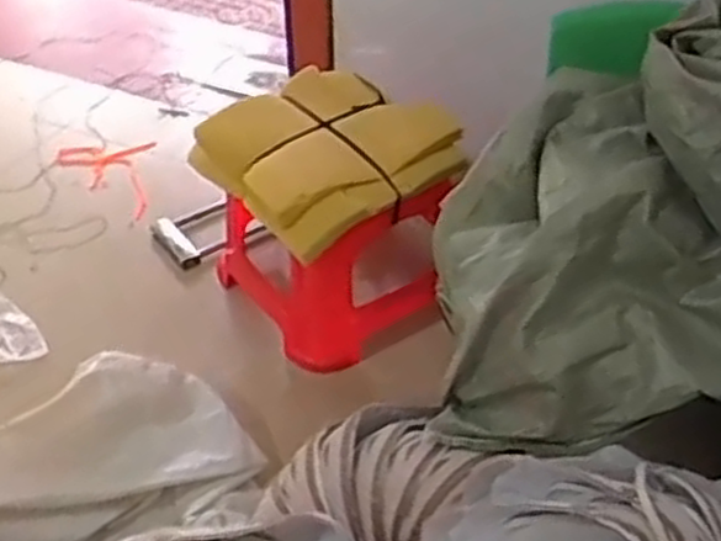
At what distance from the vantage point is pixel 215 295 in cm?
143.4

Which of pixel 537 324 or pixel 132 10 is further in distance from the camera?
pixel 132 10

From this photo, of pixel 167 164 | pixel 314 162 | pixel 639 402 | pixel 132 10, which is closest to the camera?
pixel 639 402

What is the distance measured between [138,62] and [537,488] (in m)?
1.563

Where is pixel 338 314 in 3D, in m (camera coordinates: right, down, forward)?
(-0.029, 0.061, 1.287)

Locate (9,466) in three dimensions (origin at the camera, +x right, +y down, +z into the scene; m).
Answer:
(-0.378, 0.213, 1.050)

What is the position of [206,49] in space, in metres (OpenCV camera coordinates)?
(-0.338, -0.491, 2.106)

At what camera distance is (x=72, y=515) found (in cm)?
111.9

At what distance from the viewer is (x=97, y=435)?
1.099 metres

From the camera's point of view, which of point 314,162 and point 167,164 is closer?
point 314,162

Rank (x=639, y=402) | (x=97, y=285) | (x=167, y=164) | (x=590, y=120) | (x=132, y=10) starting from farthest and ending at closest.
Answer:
1. (x=132, y=10)
2. (x=167, y=164)
3. (x=97, y=285)
4. (x=590, y=120)
5. (x=639, y=402)

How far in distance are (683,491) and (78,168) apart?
122.1 centimetres

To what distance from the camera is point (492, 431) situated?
3.328ft

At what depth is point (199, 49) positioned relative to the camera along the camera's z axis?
2111 mm

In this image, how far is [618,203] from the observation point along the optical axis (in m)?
0.955

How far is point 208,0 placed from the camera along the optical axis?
239.6 cm

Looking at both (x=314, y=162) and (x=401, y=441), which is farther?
(x=314, y=162)

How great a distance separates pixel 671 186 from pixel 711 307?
0.141 m

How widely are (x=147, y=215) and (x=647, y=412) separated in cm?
96.9

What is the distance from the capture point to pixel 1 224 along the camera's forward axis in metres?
1.592

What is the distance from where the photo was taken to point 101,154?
5.695 feet

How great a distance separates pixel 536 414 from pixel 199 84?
49.06 inches

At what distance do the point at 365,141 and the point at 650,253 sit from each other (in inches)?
17.44
